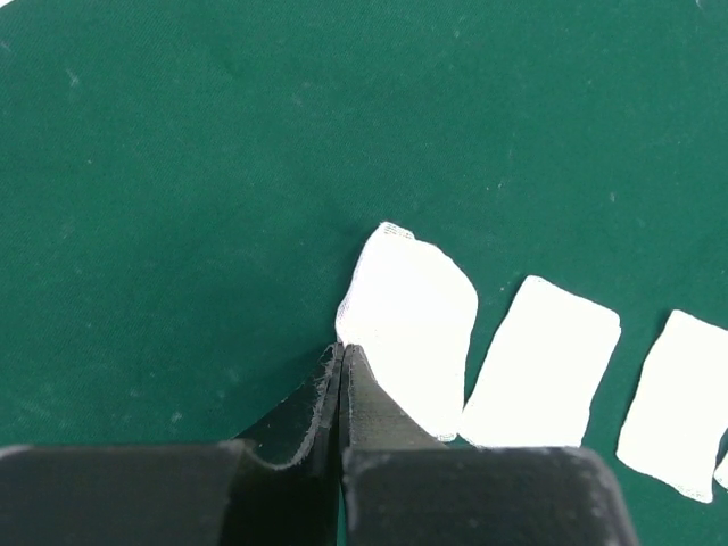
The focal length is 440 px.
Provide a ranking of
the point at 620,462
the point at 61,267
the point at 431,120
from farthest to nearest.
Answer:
the point at 620,462 → the point at 431,120 → the point at 61,267

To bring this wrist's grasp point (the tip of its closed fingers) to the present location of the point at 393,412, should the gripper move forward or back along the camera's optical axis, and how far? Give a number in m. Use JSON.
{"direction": "back", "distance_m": 0.060}

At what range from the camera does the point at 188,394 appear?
14.1 centimetres

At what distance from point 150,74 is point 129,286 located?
0.065 meters

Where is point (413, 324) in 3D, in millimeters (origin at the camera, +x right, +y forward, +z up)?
(15, 155, -17)

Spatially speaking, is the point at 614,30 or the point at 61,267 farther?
the point at 614,30

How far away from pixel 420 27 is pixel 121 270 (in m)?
0.125

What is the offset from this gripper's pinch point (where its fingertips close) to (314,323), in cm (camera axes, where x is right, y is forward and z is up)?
(-1.1, 0.0, 0.9)

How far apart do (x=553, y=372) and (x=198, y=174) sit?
0.474 ft

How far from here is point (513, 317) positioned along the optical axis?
16.3 cm

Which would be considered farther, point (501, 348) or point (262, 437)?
point (501, 348)

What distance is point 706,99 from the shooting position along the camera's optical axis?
0.579 feet

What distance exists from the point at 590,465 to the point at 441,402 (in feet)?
0.429

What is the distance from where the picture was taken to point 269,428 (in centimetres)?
8.0

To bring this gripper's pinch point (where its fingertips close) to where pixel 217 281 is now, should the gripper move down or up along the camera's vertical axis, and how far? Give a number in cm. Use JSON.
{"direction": "up", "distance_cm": 2.3}

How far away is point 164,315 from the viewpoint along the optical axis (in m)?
0.138

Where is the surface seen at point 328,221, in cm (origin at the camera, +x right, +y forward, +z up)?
(-1.4, 14.7, 1.8)

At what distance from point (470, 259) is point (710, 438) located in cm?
13.4

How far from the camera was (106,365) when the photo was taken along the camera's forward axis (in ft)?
0.445

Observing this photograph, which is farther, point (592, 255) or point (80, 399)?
point (592, 255)

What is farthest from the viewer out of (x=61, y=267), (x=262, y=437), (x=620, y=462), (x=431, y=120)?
(x=620, y=462)

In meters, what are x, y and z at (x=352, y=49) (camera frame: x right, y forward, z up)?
(-0.006, 0.145, 0.075)

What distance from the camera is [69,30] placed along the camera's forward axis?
128 mm

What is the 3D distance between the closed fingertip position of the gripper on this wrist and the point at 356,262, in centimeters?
3.0

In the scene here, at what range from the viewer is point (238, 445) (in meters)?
0.034

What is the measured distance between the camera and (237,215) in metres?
0.141

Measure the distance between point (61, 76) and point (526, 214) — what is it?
15.5 cm
